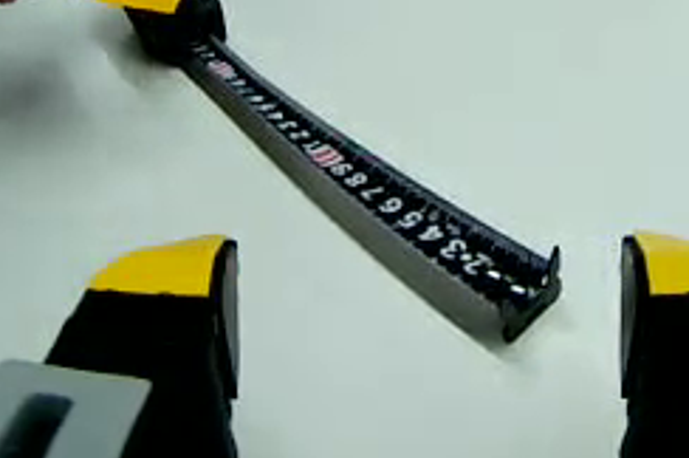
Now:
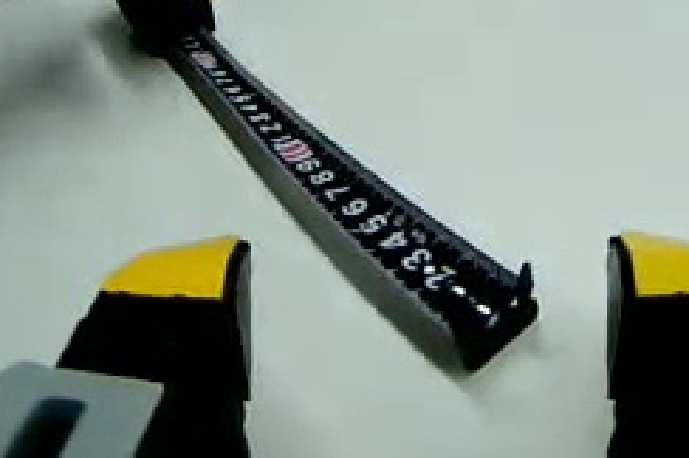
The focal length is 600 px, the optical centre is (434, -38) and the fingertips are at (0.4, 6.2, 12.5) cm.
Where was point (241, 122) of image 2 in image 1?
[270, 130]
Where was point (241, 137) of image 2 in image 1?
[270, 143]
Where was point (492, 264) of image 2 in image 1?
[523, 250]
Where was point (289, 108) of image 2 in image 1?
[314, 116]
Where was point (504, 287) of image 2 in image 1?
[535, 269]
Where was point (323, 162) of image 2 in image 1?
[355, 166]
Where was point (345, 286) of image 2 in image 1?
[387, 276]
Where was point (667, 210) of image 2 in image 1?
[668, 205]
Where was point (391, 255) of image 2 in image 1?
[430, 246]
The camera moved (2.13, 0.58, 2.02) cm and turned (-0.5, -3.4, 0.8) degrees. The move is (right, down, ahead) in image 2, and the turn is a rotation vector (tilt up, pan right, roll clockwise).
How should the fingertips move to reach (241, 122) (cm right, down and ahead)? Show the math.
Same point in image 1: (270, 130)
Lens distortion: significant, but it mostly cancels in the depth
Corrected for the turn = (270, 130) rotated by (0.5, 3.4, -0.8) degrees = (310, 124)
Shift in x = 310 − 241 = 69 px
Pixels from centre = 310 − 434 = -124 px
Depth = (focal length × move right − pixels from centre × move ahead) ÷ shift = (600 × 2.13 − (-124) × 2.02) ÷ 69 = (1278 − (-250.48)) ÷ 69 = 1528.48 ÷ 69 = 22.2 cm
Right of the camera ≈ -7.6 cm
Down from the camera ≈ 6.3 cm
Offset = (right, down, depth) − fingertips = (-7.6, 6.3, 22.2) − (0.4, 6.2, 12.5) = (-8.0, 0.1, 9.7) cm
Between the fingers? no
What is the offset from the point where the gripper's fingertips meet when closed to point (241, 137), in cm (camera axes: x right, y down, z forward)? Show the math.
Same point in image 1: (270, 143)
Lens distortion: significant, but it mostly cancels in the depth
Corrected for the turn = (270, 143) rotated by (0.5, 3.4, -0.8) degrees = (311, 137)
Shift in x = 311 − 241 = 70 px
Pixels from centre = 311 − 434 = -123 px
Depth = (focal length × move right − pixels from centre × move ahead) ÷ shift = (600 × 2.13 − (-123) × 2.02) ÷ 70 = (1278 − (-248.46)) ÷ 70 = 1526.46 ÷ 70 = 21.8 cm
Right of the camera ≈ -7.5 cm
Down from the camera ≈ 6.8 cm
Offset = (right, down, depth) − fingertips = (-7.5, 6.8, 21.8) − (0.4, 6.2, 12.5) = (-7.9, 0.6, 9.3) cm
Between the fingers? no
